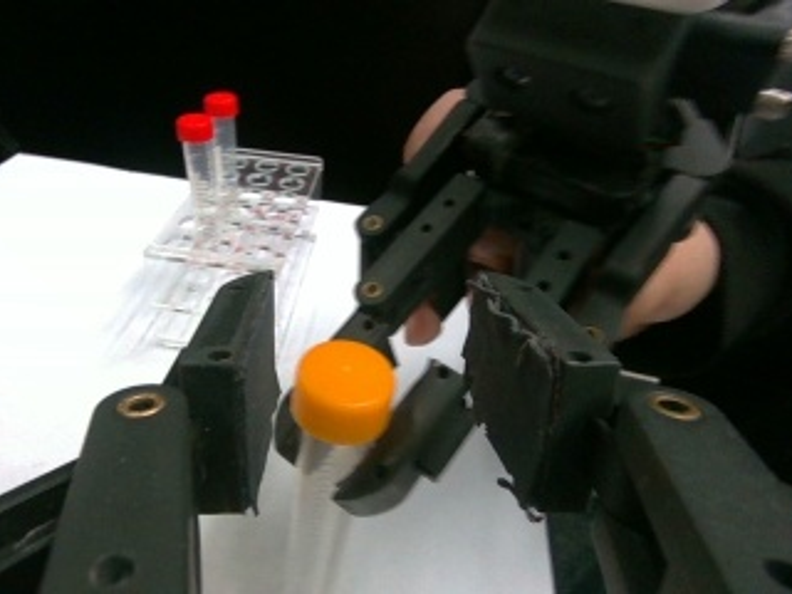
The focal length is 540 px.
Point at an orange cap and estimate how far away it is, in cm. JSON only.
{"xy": [345, 377], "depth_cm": 11.1}
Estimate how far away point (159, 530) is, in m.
0.051
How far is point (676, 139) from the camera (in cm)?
13.7
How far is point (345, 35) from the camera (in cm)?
84.8
